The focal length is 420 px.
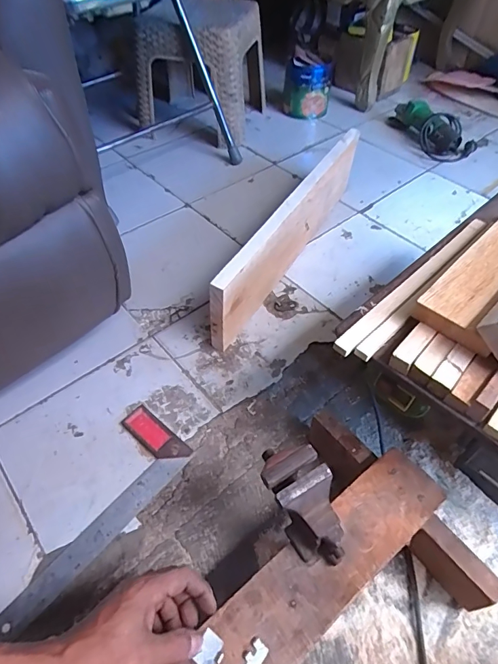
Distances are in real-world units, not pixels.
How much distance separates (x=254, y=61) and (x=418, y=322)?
1186 millimetres

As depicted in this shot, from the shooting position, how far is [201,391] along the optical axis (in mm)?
694

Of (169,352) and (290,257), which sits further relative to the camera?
(290,257)

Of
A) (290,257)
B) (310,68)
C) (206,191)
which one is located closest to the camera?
(290,257)

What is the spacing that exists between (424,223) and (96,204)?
29.70 inches

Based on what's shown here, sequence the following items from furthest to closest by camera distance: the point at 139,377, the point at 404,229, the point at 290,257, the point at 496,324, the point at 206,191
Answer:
1. the point at 206,191
2. the point at 404,229
3. the point at 290,257
4. the point at 139,377
5. the point at 496,324

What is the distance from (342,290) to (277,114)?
0.814 meters

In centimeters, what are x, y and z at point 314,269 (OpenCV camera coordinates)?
(13.9, -13.4, 88.2)

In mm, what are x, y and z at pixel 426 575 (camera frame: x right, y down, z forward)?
(224, 306, 536)

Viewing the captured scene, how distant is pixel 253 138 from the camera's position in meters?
1.233

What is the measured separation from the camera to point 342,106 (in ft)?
4.536

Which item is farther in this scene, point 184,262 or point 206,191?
point 206,191

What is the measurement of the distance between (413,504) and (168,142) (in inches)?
44.04

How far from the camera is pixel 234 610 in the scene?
0.421 meters

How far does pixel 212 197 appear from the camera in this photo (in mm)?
1060

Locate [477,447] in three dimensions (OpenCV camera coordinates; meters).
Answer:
(0.304, 0.152, 0.560)

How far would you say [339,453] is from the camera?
1.873ft

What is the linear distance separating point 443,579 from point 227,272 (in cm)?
49.9

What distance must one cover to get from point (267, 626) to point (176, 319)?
51.7cm

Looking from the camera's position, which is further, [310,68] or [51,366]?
[310,68]

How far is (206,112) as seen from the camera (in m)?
1.168

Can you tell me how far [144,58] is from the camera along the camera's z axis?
112.1 cm

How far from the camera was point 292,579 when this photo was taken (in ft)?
1.430
